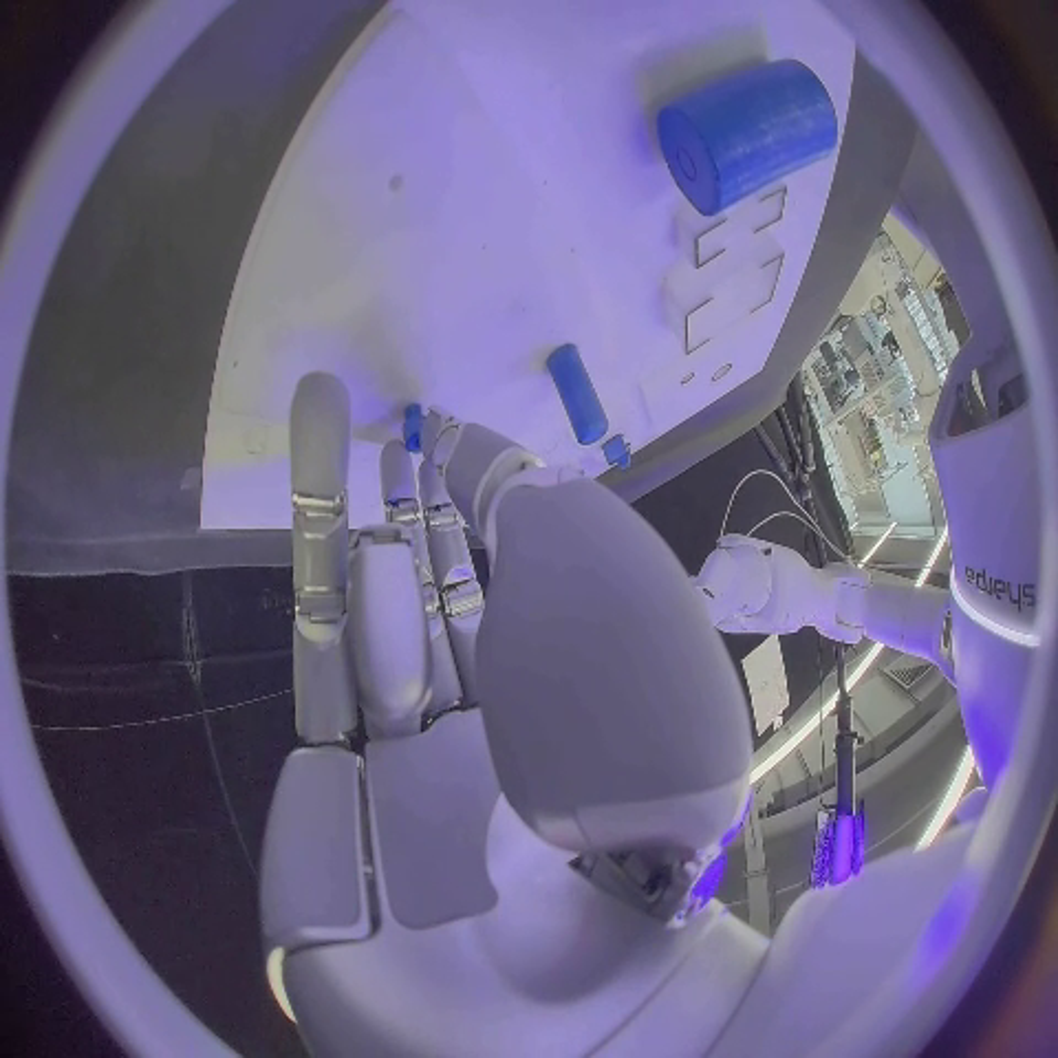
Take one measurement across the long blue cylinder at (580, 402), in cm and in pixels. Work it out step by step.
Actual size ~ 4.2 cm
Opposite edges: (558, 350), (596, 439)
Apparent size = sqrt((596 - 558)**2 + (439 - 350)**2) = 97 px
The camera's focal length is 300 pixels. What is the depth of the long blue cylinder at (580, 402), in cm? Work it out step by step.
Distance = focal length * actual size / apparent size = 300 * 4.2 / 97 = 13.0 cm
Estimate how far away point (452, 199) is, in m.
0.069
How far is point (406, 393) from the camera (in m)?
0.136
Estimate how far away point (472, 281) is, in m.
0.098
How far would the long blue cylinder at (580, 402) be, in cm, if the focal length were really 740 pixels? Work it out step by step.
Distance = focal length * actual size / apparent size = 740 * 4.2 / 97 = 32.0 cm
